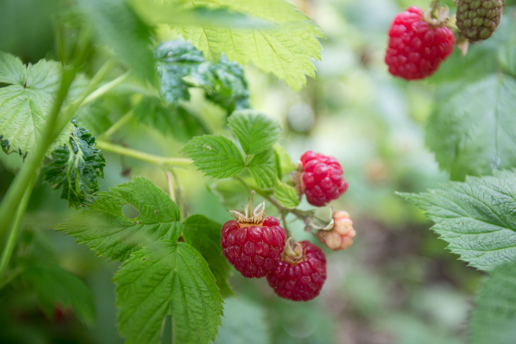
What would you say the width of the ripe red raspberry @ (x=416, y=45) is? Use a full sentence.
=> The real width of the ripe red raspberry @ (x=416, y=45) is roughly 20 mm.
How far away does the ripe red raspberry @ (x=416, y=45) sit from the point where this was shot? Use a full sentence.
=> Looking through the camera, the ripe red raspberry @ (x=416, y=45) is about 128 mm away.
